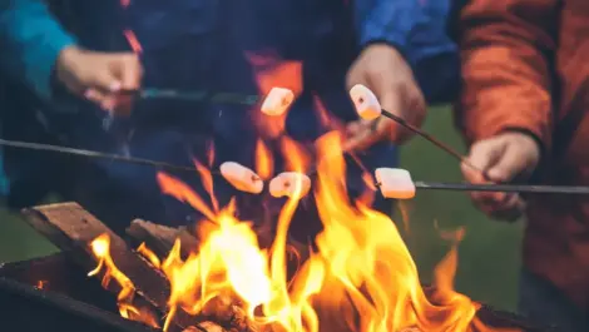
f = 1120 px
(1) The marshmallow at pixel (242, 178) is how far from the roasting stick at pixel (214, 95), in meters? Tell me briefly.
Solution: Close to 0.28 metres.
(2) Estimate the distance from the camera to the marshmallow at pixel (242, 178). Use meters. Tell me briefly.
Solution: Depth: 1.24 metres.
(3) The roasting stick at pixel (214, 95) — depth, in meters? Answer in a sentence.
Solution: Its depth is about 1.49 metres.
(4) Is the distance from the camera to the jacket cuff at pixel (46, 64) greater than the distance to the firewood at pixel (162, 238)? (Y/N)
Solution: Y
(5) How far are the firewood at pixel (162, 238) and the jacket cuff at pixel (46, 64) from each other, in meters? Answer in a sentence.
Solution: The distance is about 0.36 metres.
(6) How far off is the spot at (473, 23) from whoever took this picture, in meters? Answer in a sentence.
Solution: The spot at (473, 23) sits about 1.48 metres away.
